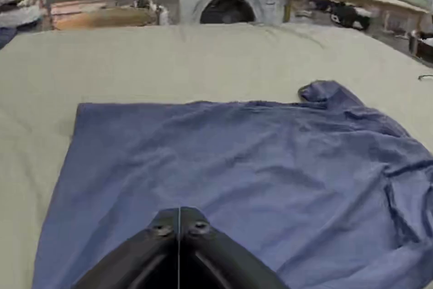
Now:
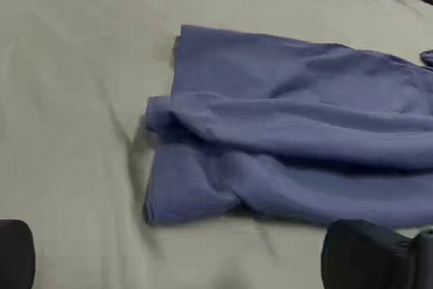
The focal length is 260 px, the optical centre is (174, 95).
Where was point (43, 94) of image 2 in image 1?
out of view
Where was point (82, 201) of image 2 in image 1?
[8, 234]
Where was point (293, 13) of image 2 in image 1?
[183, 73]
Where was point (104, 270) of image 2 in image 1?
[21, 271]
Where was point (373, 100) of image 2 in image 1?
[226, 145]
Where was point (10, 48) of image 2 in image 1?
out of view
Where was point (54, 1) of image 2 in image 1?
out of view
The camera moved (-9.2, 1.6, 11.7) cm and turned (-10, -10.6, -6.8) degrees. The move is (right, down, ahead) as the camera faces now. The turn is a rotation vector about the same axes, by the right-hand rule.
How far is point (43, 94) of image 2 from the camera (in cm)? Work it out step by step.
Match in image 1: out of view, so can't triangulate
Estimated depth ≈ 26.4 cm
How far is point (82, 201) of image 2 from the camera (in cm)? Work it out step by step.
Match in image 1: (8, 234)
Lens distortion: too large to triangulate
Estimated depth ≈ 17.2 cm
